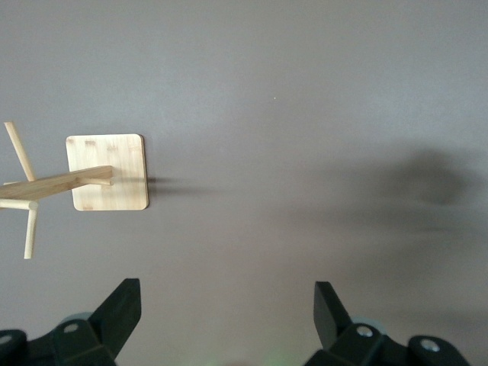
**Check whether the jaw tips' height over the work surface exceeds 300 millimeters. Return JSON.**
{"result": true}

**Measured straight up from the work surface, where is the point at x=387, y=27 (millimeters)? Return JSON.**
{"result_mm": 0}

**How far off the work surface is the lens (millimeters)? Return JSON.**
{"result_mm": 616}

